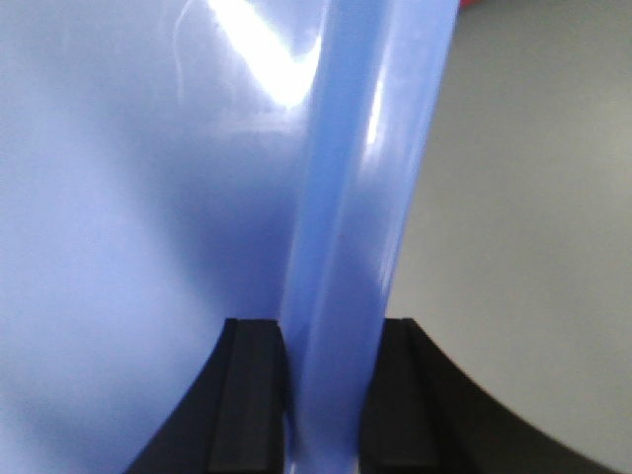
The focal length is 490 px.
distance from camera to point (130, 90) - 13.2 cm
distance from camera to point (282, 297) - 14.8 cm
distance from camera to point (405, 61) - 9.5 cm
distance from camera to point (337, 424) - 9.1 cm
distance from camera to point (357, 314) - 9.8 cm
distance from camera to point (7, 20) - 12.8 cm
